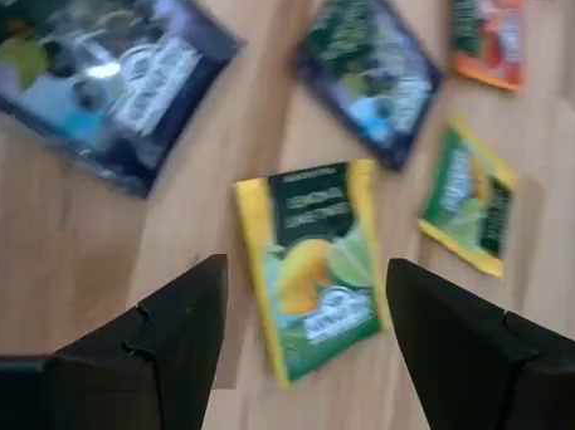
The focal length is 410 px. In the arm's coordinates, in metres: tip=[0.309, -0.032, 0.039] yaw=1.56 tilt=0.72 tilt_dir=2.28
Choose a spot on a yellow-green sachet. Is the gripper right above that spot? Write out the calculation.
Yellow-green sachet: at (307, 273)
Going straight down, the gripper lands at: (248, 271)
Error right in the image ≈ 0.027 m
Error up in the image ≈ -0.003 m
Image right, in the arm's axes = (cos(yaw), sin(yaw)) = (cos(1.56), sin(1.56)) = (0.011, 1.000)
Image up, in the arm's axes = (-sin(yaw), cos(yaw)) = (-1.000, 0.011)
Move = error right × image right + error up × image up = 0.027 × (0.011, 1.000) + (-0.003) × (-1.000, 0.011) = (0.003, 0.027) m
Target = tip + move = (0.309, -0.032) + (0.003, 0.027) = (0.312, -0.005) m
Distance to move = √(0.003² + 0.027²) = 0.027 m
Lined up (within 0.02 m)? 0.027 ≥ 0.02, so no
